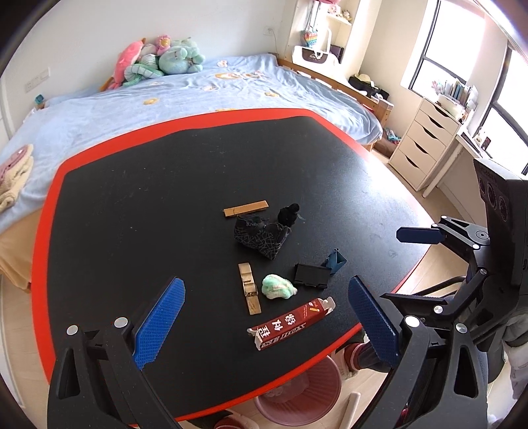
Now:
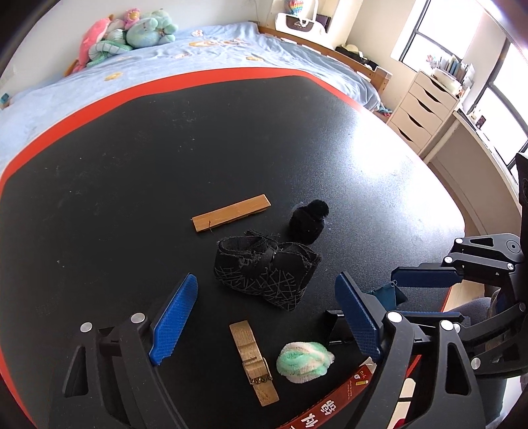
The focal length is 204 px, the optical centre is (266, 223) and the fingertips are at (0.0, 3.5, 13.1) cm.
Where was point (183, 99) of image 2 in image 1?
[216, 135]
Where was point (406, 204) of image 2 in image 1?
[371, 213]
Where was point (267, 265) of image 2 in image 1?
[261, 230]
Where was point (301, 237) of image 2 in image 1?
[283, 223]
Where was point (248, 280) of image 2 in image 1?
[250, 236]
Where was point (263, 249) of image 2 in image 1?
[259, 222]
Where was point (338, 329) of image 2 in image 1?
[300, 274]
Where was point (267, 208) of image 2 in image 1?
[266, 208]
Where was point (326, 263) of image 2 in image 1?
[299, 240]
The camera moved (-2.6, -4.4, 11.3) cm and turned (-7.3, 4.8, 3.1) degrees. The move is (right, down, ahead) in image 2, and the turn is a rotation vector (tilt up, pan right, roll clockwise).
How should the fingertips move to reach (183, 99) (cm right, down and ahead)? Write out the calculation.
In image 1: (216, 135)
Lens distortion: too large to triangulate
Depth ≈ 23.1 cm
Right of the camera ≈ -11.7 cm
Down from the camera ≈ -17.5 cm
Offset = (right, down, depth) − fingertips = (-11.7, -17.5, 23.1) − (0.0, 3.5, 13.1) = (-11.7, -21.0, 10.0) cm
Is that point where the fingertips would close? no
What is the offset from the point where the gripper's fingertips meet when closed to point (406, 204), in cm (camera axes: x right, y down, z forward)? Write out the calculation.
In image 1: (371, 213)
Lens distortion: too large to triangulate
Depth ≈ 21.0 cm
Right of the camera ≈ 17.6 cm
Down from the camera ≈ -2.3 cm
Offset = (right, down, depth) − fingertips = (17.6, -2.3, 21.0) − (0.0, 3.5, 13.1) = (17.6, -5.8, 7.9) cm
Is that point where the fingertips would close? no
